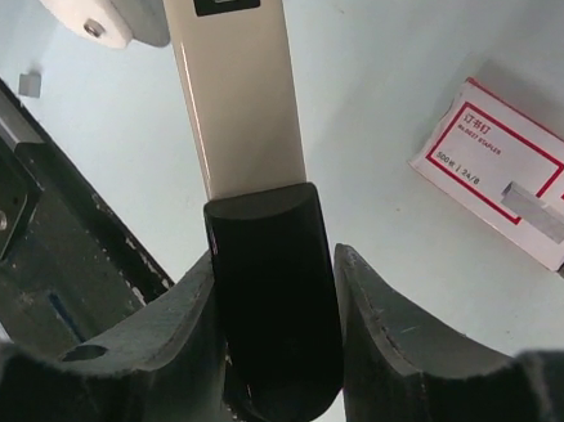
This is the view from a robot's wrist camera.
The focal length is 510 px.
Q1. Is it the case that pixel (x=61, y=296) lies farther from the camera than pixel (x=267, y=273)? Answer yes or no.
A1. yes

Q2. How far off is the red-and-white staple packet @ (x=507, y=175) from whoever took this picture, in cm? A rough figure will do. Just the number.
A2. 18

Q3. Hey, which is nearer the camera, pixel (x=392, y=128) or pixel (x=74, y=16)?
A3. pixel (x=74, y=16)

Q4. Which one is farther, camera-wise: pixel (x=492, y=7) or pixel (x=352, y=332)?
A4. pixel (x=492, y=7)

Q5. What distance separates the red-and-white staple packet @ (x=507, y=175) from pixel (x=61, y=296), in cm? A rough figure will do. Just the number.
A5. 28

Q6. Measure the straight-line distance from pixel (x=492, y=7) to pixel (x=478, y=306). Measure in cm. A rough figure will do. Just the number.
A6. 11

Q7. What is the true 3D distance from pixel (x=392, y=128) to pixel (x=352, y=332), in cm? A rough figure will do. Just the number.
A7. 12

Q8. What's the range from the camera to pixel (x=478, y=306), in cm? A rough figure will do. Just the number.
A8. 19

